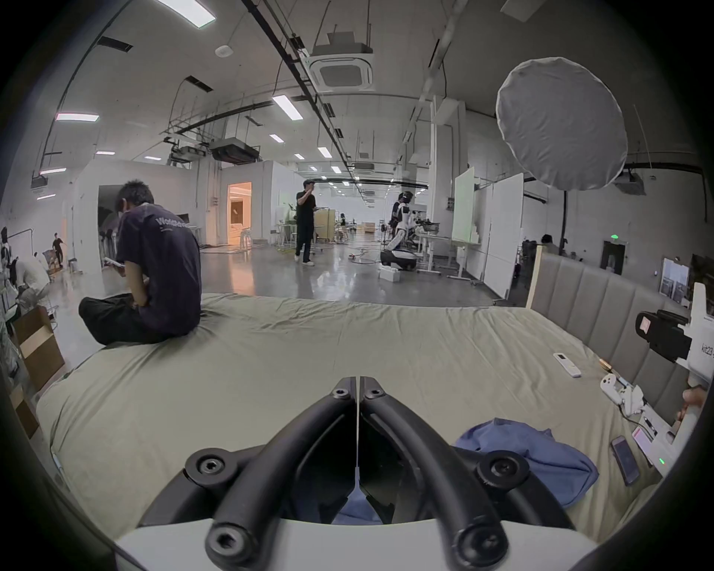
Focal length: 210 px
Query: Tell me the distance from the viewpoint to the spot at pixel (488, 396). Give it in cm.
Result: Maybe 42.9 cm.
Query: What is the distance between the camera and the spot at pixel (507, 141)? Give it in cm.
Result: About 85.5 cm.
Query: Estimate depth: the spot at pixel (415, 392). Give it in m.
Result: 0.466 m or so.
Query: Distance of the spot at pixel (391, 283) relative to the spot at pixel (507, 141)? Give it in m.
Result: 2.511 m
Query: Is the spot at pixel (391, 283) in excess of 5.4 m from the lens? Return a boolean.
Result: False
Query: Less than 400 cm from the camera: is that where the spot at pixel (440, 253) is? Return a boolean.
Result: False
